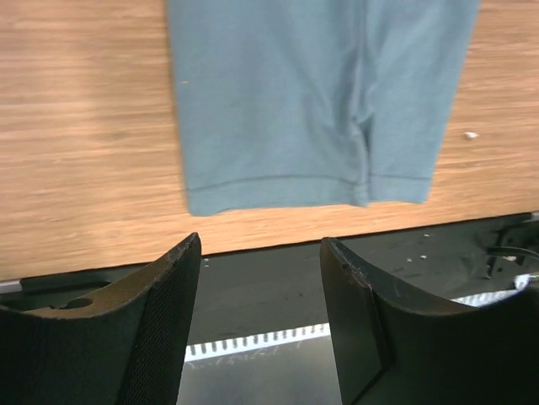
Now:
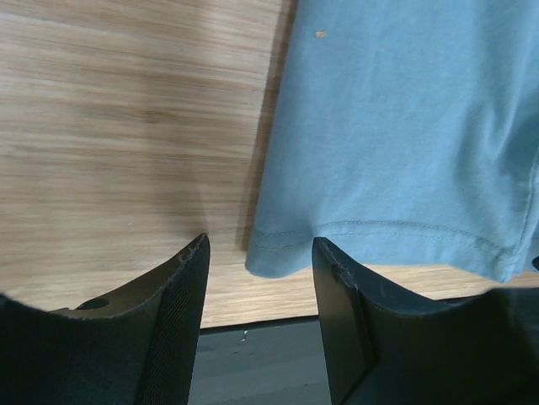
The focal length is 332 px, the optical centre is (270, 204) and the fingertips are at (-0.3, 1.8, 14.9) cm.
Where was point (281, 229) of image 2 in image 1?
[201, 186]
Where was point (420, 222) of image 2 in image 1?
[297, 174]
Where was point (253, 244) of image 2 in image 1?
[188, 197]
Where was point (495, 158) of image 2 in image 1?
[332, 125]
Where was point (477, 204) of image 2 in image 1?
[329, 156]
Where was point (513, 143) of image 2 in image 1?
[341, 114]
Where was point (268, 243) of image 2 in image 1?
[193, 195]
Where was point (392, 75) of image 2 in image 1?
[240, 91]
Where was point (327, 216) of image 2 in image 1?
[227, 177]
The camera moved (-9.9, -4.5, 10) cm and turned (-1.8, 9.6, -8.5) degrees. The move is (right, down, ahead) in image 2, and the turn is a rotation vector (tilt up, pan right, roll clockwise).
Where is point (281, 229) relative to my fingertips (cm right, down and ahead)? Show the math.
In image 1: (201, 186)
Lens distortion: small
With the camera's turn undone = (201, 186) rotated by (1.8, -9.6, 8.5) degrees = (145, 160)
Disparity in x = 145 − 281 = -136 px
Pixels from centre = 145 − 270 = -125 px
Depth = (focal length × move right − pixels from centre × move ahead) / disparity = (332 × (-9.9) − (-125) × 10) / (-136) = (-3286.8 − (-1250)) / (-136) = -2036.8 / (-136) = 15.0 cm
Right of the camera = (x − centre x) × depth / focal length = (281 − 270) × 15.0 / 332 = 0.5 cm
Down from the camera = (y − centre y) × depth / focal length = (229 − 204) × 15.0 / 332 = 1.1 cm
From the fingertips = (right, down, depth) − fingertips = (0.5, 1.1, 15.0) − (-0.3, 1.8, 14.9) = (0.8, -0.7, 0.1) cm
Between the fingers? maybe
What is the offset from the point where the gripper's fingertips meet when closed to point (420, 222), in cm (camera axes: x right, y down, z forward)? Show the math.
In image 1: (297, 174)
Lens distortion: small
With the camera's turn undone = (297, 174) rotated by (1.8, -9.6, 8.5) degrees = (246, 164)
Disparity in x = 246 − 420 = -174 px
Pixels from centre = 246 − 270 = -24 px
Depth = (focal length × move right − pixels from centre × move ahead) / disparity = (332 × (-9.9) − (-24) × 10) / (-174) = (-3286.8 − (-240)) / (-174) = -3046.8 / (-174) = 17.5 cm
Right of the camera = (x − centre x) × depth / focal length = (420 − 270) × 17.5 / 332 = 7.9 cm
Down from the camera = (y − centre y) × depth / focal length = (222 − 204) × 17.5 / 332 = 0.9 cm
From the fingertips = (right, down, depth) − fingertips = (7.9, 0.9, 17.5) − (-0.3, 1.8, 14.9) = (8.2, -0.9, 2.6) cm
Between the fingers? no
